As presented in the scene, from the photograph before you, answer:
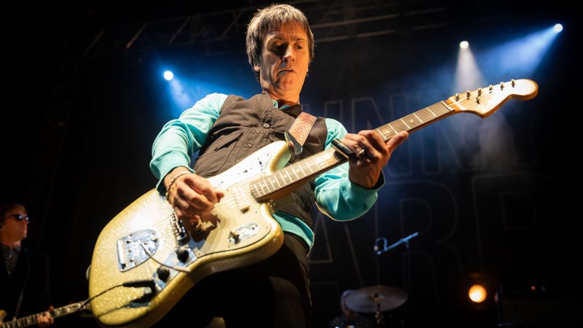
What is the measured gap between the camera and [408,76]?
797 cm

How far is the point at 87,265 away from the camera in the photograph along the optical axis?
785cm

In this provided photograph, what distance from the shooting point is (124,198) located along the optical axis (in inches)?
325

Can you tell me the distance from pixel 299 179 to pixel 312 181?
23.5 inches

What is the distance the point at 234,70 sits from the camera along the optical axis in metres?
8.54

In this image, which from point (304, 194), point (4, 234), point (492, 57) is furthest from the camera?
point (492, 57)

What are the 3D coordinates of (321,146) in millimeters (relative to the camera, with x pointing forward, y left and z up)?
(2557, -181, 110)

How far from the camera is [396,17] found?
7699 mm

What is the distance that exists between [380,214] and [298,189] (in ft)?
17.6

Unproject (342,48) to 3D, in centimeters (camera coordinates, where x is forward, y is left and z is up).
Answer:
(835, -102, 232)

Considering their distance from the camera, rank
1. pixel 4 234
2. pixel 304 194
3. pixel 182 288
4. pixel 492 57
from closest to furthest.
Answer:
pixel 182 288
pixel 304 194
pixel 4 234
pixel 492 57

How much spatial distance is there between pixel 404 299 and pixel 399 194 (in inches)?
71.1

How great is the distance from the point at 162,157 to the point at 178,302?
0.76 metres

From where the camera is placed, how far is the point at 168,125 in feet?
8.12

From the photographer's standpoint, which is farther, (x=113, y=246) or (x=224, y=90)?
(x=224, y=90)

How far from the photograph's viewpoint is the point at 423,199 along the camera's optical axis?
738 centimetres

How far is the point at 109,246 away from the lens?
207 centimetres

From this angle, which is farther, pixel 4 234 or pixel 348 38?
pixel 348 38

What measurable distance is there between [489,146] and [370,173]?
20.4 ft

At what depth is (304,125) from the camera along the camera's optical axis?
8.12 feet

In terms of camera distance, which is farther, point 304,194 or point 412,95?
point 412,95

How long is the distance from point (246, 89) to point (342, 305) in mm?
4512

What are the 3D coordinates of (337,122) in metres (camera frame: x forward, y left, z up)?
(2.87, -0.32, 0.28)
